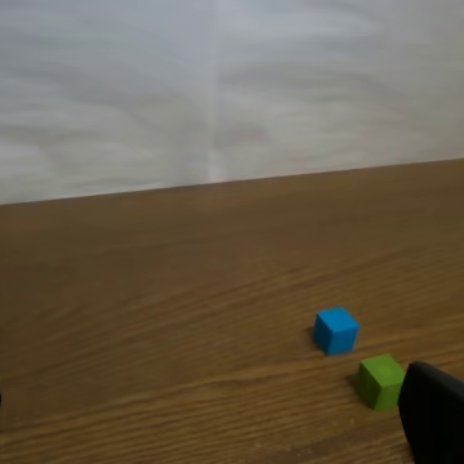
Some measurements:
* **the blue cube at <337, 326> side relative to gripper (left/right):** right
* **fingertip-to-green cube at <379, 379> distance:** 26.3 centimetres
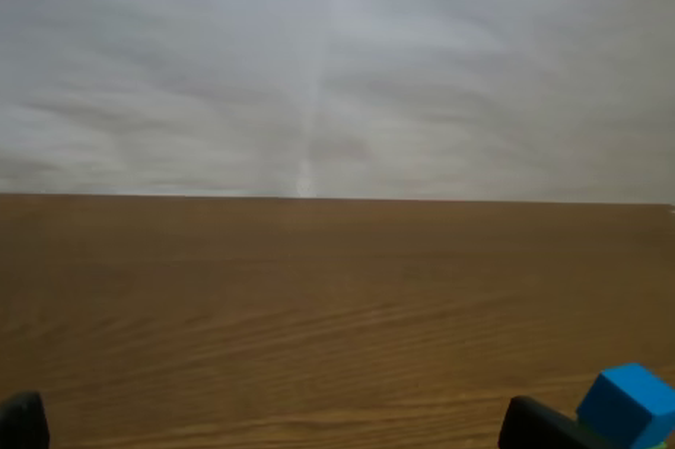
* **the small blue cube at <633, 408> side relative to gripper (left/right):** right
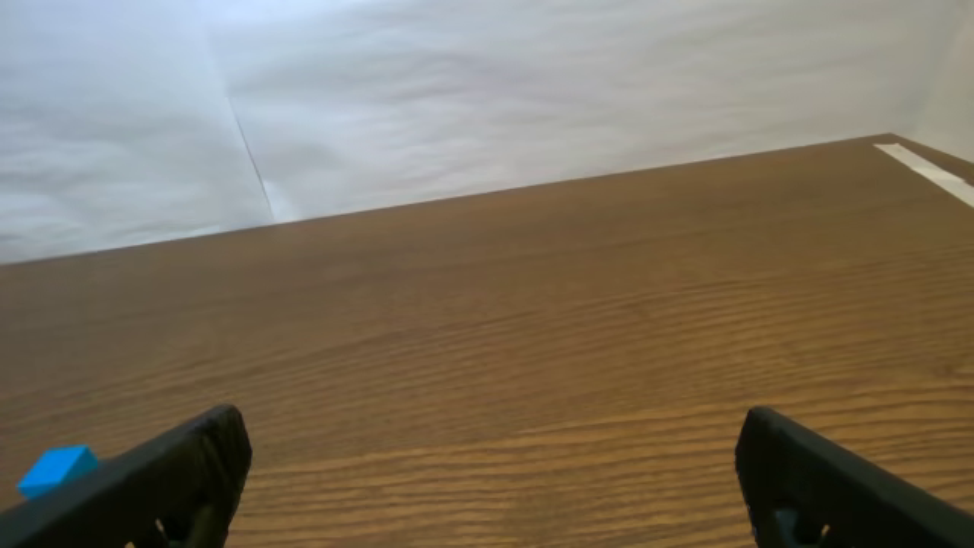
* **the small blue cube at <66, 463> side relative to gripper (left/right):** left
